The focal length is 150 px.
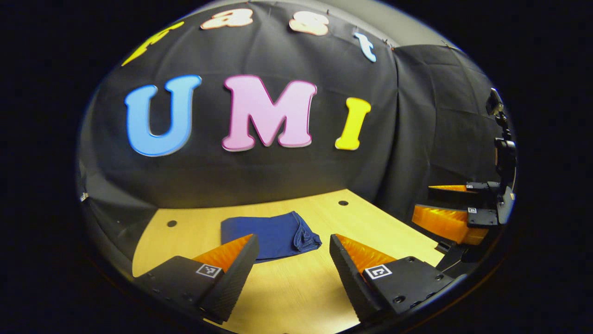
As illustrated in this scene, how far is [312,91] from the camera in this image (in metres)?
0.503

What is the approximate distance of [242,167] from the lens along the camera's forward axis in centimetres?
54.7

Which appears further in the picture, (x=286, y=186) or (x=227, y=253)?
(x=286, y=186)

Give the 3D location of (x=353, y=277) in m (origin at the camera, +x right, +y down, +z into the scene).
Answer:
(0.032, 0.073, 0.062)

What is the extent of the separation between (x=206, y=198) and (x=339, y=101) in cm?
75.3

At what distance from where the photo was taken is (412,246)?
36.0 cm

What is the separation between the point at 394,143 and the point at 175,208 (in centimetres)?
128.1

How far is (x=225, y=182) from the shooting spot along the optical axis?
55.2cm

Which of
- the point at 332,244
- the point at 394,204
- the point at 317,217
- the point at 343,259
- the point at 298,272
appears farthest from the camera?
the point at 394,204

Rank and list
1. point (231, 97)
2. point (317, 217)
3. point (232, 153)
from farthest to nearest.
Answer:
point (317, 217), point (232, 153), point (231, 97)

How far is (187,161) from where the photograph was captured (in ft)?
1.414

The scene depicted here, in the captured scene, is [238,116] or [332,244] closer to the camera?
[332,244]

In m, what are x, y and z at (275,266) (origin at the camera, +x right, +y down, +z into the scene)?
(-0.068, 0.314, 0.341)

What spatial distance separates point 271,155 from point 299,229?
1.094ft

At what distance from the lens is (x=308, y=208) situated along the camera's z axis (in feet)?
2.221

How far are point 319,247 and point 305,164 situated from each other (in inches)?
15.50

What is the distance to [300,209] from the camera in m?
0.670

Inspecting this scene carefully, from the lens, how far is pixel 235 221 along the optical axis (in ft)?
1.564

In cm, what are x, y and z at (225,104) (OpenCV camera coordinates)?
(-24.0, -24.4, 40.2)

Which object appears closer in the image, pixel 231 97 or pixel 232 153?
pixel 231 97

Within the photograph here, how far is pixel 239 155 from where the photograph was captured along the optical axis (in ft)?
1.687

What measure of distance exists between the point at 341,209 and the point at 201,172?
635 millimetres

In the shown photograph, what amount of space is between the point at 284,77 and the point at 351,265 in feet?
1.908
